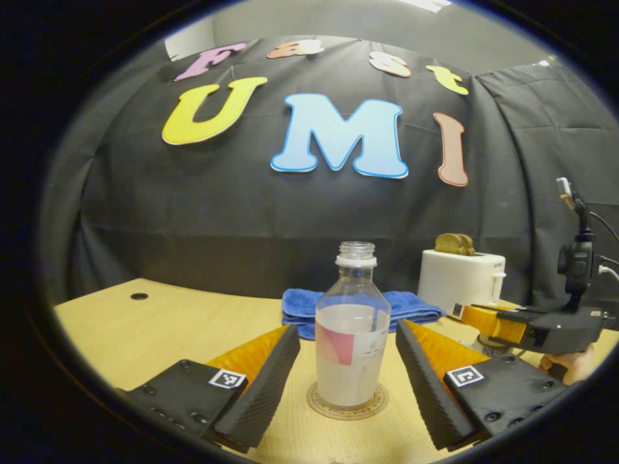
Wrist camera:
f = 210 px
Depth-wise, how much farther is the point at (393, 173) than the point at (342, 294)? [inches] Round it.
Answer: 13 in
